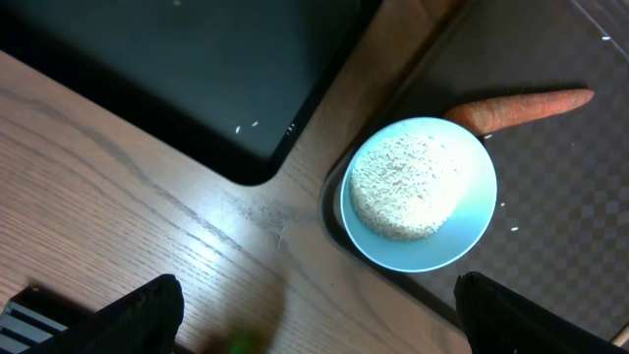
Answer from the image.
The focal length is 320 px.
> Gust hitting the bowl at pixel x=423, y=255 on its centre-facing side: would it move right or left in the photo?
Right.
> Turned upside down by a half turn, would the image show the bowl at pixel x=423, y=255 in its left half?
Yes.
